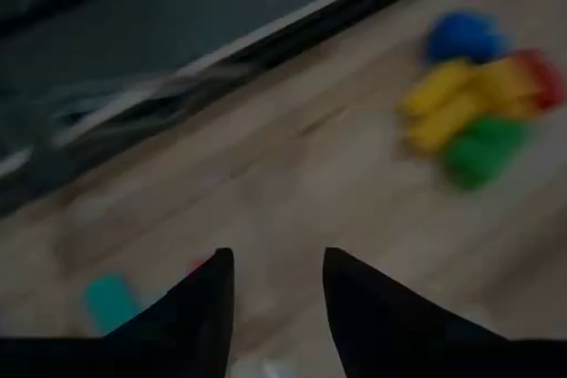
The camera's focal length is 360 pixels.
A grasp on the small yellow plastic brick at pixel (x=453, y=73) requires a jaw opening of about 26 millimeters.
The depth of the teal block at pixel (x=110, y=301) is 241 millimeters.
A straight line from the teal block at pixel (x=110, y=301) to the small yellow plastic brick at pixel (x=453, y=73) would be 338 millimeters long.
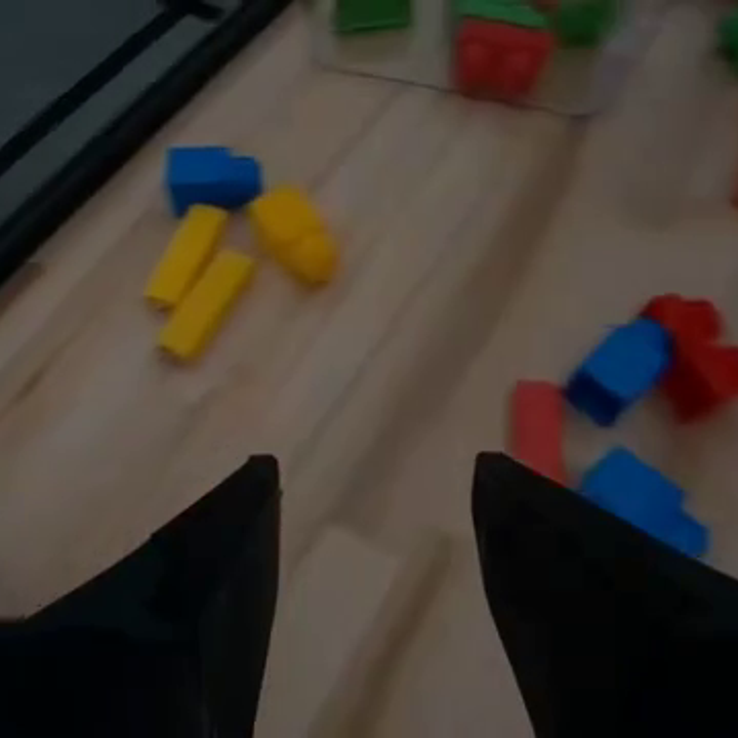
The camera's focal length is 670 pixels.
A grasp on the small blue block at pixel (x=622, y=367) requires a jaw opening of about 32 millimeters.
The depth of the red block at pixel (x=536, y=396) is 350 millimeters.
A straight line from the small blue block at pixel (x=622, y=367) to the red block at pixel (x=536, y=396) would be 45 millimeters long.
